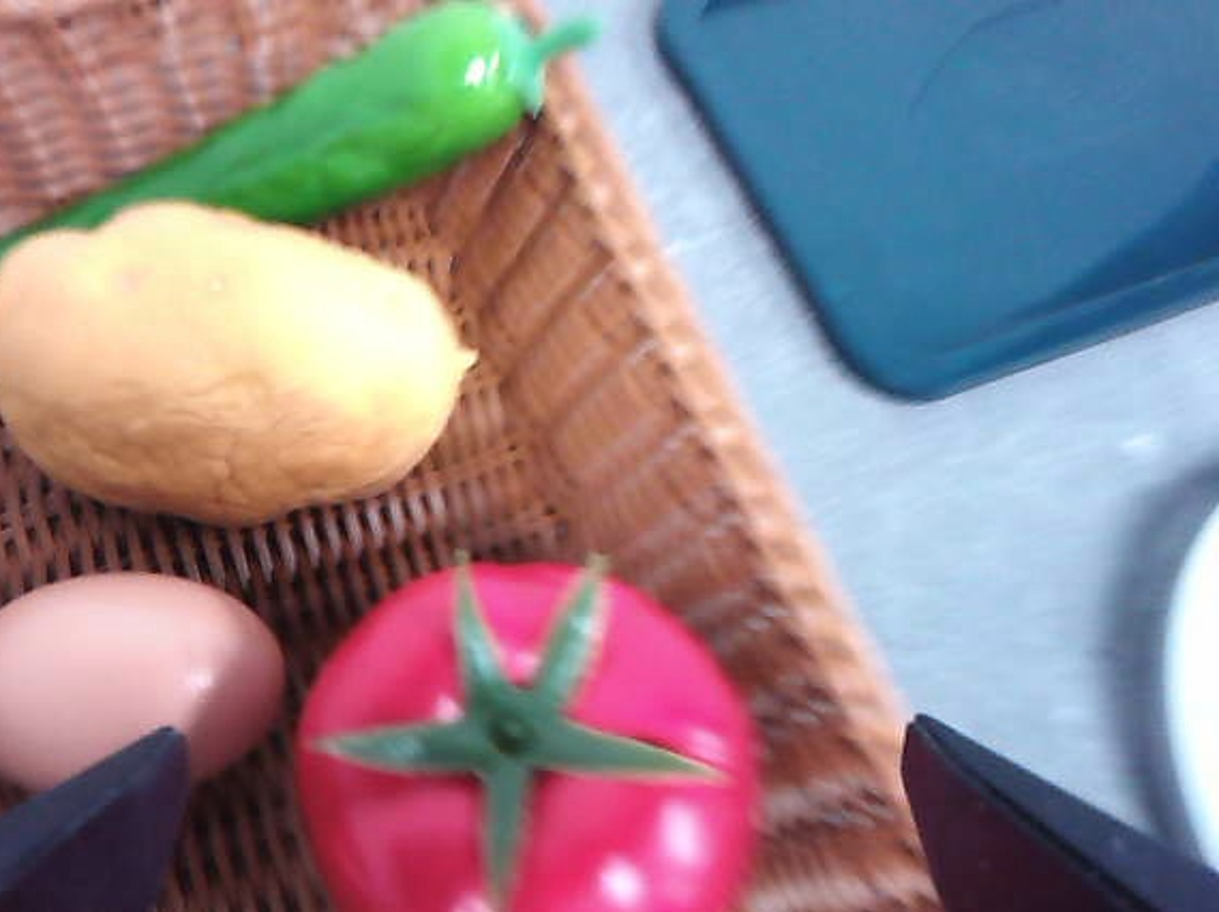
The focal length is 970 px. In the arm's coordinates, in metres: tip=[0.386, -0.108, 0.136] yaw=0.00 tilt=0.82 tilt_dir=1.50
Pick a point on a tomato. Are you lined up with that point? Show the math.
Tomato: at (530, 782)
Going straight down, the gripper lands at: (539, 795)
Offset right in the picture ≈ -0.001 m
Offset up in the picture ≈ 0.002 m
Picture right, in the arm's axes = (cos(yaw), sin(yaw)) = (cos(0.00), sin(0.00)) = (1.000, 0.000)
Picture up, in the arm's axes = (-sin(yaw), cos(yaw)) = (0.000, 1.000)
Move = offset right · picture right + offset up · picture up = -0.001 · (1.000, 0.000) + 0.002 · (0.000, 1.000) = (-0.001, 0.002) m
New position = tip + move = (0.386, -0.108) + (-0.001, 0.002) = (0.385, -0.106) m
Length of the move = √((-0.001)² + 0.002²) = 0.002 m
Lined up (within 0.02 m)? 0.002 < 0.02, so yes
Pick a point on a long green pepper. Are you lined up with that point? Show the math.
Long green pepper: at (256, 153)
Going straight down, the gripper lands at: (539, 795)
Offset right in the picture ≈ -0.066 m
Offset up in the picture ≈ 0.150 m
Picture right, in the arm's axes = (cos(yaw), sin(yaw)) = (cos(0.00), sin(0.00)) = (1.000, 0.000)
Picture up, in the arm's axes = (-sin(yaw), cos(yaw)) = (0.000, 1.000)
Move = offset right · picture right + offset up · picture up = -0.066 · (1.000, 0.000) + 0.150 · (0.000, 1.000) = (-0.066, 0.150) m
New position = tip + move = (0.386, -0.108) + (-0.066, 0.150) = (0.320, 0.042) m
Length of the move = √((-0.066)² + 0.150²) = 0.164 m
Lined up (within 0.02 m)? 0.164 ≥ 0.02, so no
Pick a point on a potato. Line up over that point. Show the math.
Potato: at (215, 358)
Going straight down, the gripper lands at: (539, 795)
Offset right in the picture ≈ -0.062 m
Offset up in the picture ≈ 0.081 m
Picture right, in the arm's axes = (cos(yaw), sin(yaw)) = (cos(0.00), sin(0.00)) = (1.000, 0.000)
Picture up, in the arm's axes = (-sin(yaw), cos(yaw)) = (0.000, 1.000)
Move = offset right · picture right + offset up · picture up = -0.062 · (1.000, 0.000) + 0.081 · (0.000, 1.000) = (-0.062, 0.081) m
New position = tip + move = (0.386, -0.108) + (-0.062, 0.081) = (0.324, -0.027) m
Length of the move = √((-0.062)² + 0.081²) = 0.102 m
Lined up before the move (within 0.02 m)? 0.102 ≥ 0.02, so no
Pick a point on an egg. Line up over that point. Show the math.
Egg: at (110, 673)
Going straight down, the gripper lands at: (539, 795)
Offset right in the picture ≈ -0.078 m
Offset up in the picture ≈ 0.026 m
Picture right, in the arm's axes = (cos(yaw), sin(yaw)) = (cos(0.00), sin(0.00)) = (1.000, 0.000)
Picture up, in the arm's axes = (-sin(yaw), cos(yaw)) = (0.000, 1.000)
Move = offset right · picture right + offset up · picture up = -0.078 · (1.000, 0.000) + 0.026 · (0.000, 1.000) = (-0.078, 0.026) m
New position = tip + move = (0.386, -0.108) + (-0.078, 0.026) = (0.308, -0.082) m
Length of the move = √((-0.078)² + 0.026²) = 0.082 m
Lined up before the move (within 0.02 m)? 0.082 ≥ 0.02, so no
